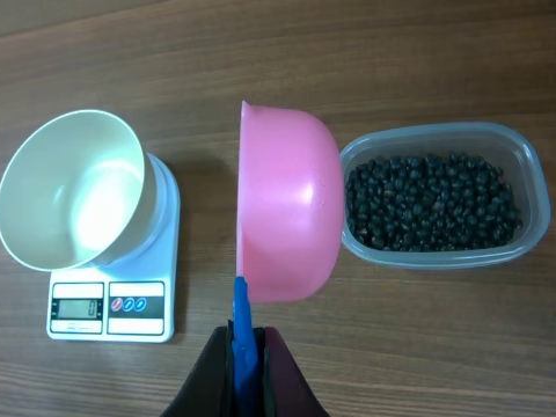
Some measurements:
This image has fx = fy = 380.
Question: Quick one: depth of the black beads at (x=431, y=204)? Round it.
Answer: 34 cm

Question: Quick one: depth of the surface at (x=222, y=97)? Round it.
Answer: 47 cm

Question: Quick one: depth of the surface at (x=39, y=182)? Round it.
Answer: 39 cm

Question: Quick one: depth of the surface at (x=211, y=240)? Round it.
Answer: 42 cm

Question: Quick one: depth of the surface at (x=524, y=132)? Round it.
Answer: 39 cm

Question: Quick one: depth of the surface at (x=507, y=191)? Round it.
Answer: 33 cm

